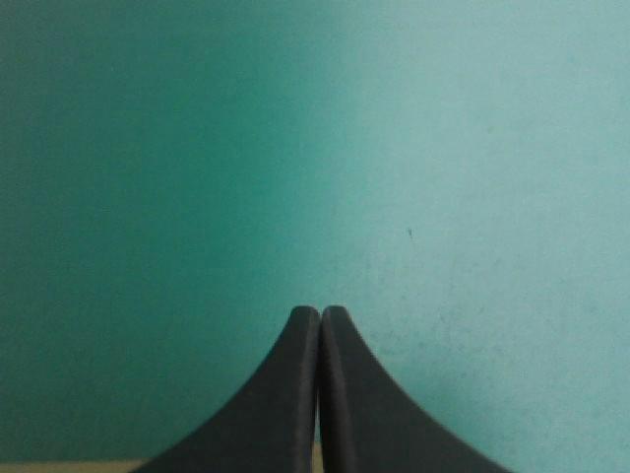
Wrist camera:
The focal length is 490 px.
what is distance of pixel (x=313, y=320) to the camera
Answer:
Pixel (x=313, y=320) sits about 10.8 cm away.
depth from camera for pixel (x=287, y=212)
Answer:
Looks like 33.2 cm.
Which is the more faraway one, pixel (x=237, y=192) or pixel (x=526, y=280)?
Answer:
Looks like pixel (x=237, y=192).
